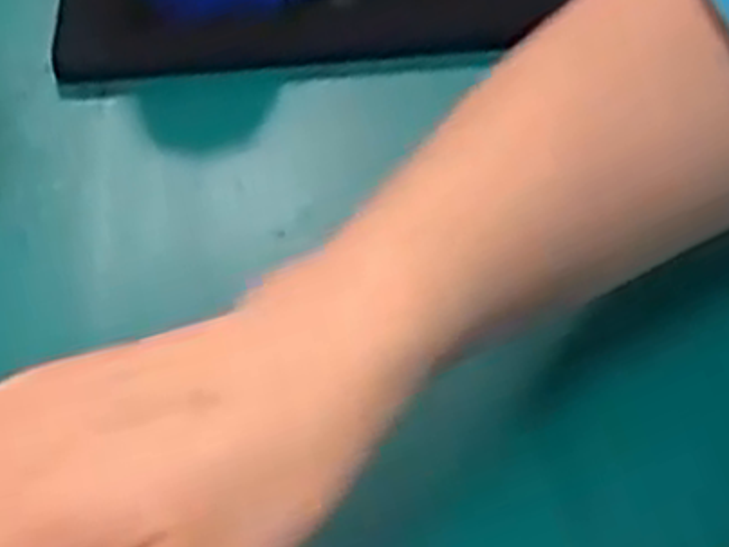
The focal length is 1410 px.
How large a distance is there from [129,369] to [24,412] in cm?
2.5

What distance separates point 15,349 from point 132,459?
0.781 feet

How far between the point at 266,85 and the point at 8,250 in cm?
11.5

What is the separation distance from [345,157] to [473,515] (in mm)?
176

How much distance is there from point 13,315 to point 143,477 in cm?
23.6

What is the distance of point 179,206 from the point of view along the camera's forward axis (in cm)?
52.9

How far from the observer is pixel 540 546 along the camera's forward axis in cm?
40.4

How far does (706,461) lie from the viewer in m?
0.407

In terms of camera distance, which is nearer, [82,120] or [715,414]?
[715,414]

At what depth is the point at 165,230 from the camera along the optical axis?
529mm

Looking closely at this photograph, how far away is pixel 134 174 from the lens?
1.722 ft

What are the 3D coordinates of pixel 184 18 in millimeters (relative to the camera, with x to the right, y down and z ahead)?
(-68, -96, 527)

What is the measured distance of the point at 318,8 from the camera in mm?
544

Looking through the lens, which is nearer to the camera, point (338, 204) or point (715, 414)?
point (715, 414)

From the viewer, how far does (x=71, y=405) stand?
30.4cm

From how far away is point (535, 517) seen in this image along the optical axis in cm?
40.9

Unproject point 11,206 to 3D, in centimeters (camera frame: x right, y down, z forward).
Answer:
(-13.0, -2.4, 51.1)

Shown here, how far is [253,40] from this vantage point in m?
0.535

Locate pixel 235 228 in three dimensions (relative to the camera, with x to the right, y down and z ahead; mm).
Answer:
(-50, -17, 539)

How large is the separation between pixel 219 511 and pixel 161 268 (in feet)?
0.816
